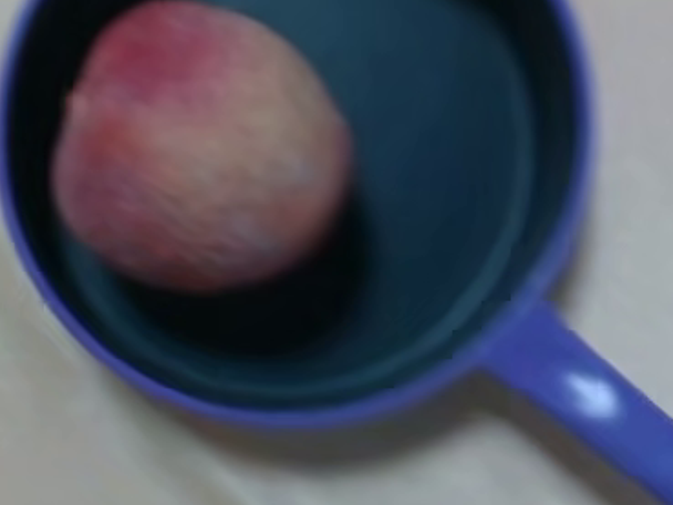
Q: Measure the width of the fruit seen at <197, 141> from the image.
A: 6.8 cm
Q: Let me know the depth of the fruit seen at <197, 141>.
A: 24.2 cm
